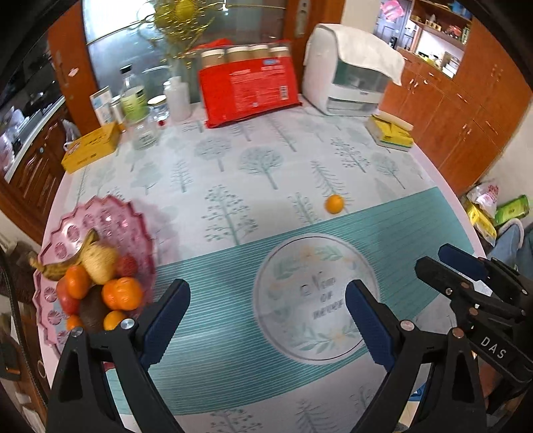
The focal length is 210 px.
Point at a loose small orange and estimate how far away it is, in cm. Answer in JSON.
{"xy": [334, 204], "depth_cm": 33.5}
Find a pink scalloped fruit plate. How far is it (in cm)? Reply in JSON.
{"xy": [110, 216], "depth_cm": 26.5}
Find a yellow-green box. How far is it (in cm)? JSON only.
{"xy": [391, 132], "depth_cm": 45.7}
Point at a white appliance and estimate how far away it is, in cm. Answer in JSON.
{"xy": [350, 72], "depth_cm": 41.3}
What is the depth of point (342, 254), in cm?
31.8
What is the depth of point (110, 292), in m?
0.200
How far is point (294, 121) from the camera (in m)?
0.505
